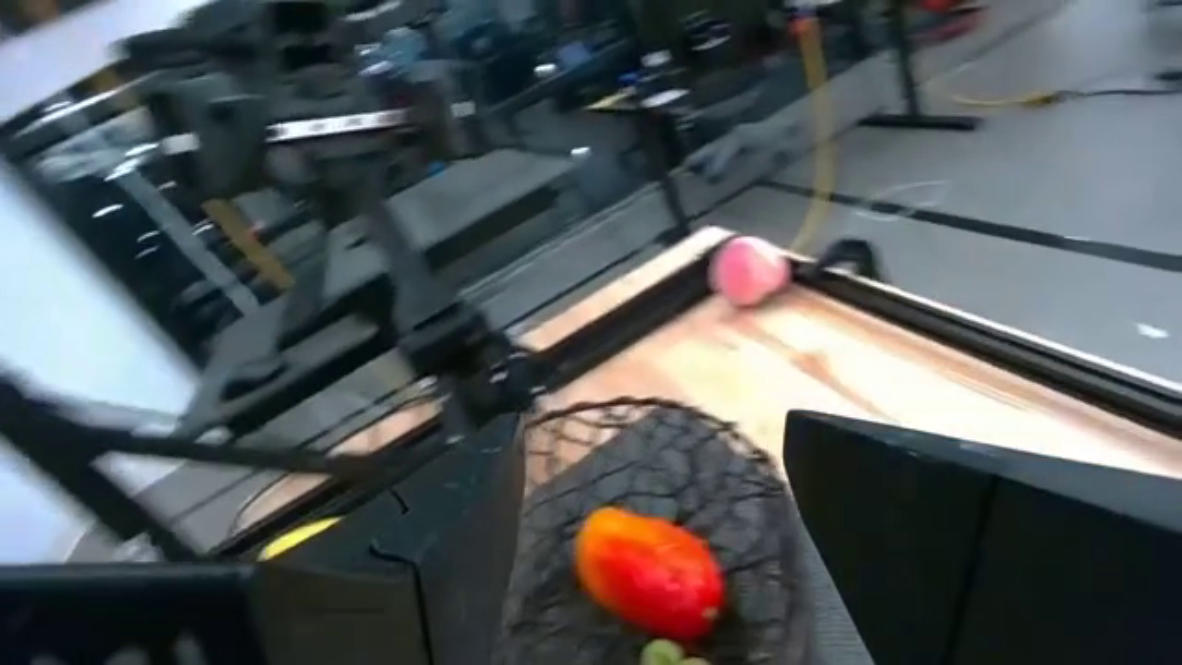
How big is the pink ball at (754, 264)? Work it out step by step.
Actual size ≈ 7.8 cm
Endpoints: (723, 296), (773, 246)
Size in pixels = sqrt((773 - 723)^2 + (296 - 246)^2) = 71 px
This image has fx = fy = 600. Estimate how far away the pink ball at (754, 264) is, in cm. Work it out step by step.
Distance from the camera = focal length * actual size / size in pixels = 600 * 7.8 / 71 = 65.9 cm
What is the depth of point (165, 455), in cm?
58.3
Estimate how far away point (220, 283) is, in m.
3.231
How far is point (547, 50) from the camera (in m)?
3.555
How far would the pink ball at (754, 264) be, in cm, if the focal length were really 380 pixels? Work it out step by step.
Distance from the camera = focal length * actual size / size in pixels = 380 * 7.8 / 71 = 41.7 cm
